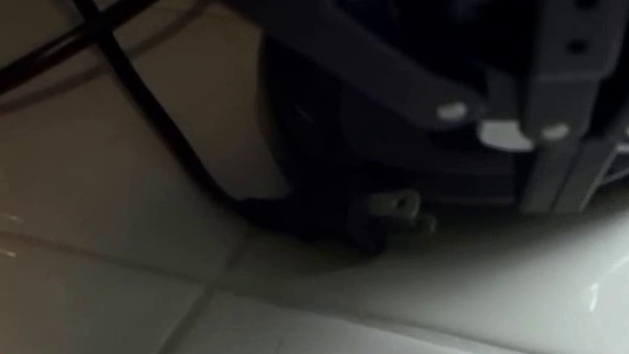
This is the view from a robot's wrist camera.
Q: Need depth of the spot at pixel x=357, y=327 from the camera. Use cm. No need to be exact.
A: I'd estimate 18 cm.
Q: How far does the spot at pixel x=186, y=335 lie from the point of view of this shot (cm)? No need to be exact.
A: It's 19 cm away.
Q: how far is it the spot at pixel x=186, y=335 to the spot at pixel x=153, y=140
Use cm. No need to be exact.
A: Straight line: 9 cm.
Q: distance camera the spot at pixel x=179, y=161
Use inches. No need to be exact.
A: Approximately 9 in.
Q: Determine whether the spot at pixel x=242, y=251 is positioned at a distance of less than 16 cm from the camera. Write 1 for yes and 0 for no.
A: 0
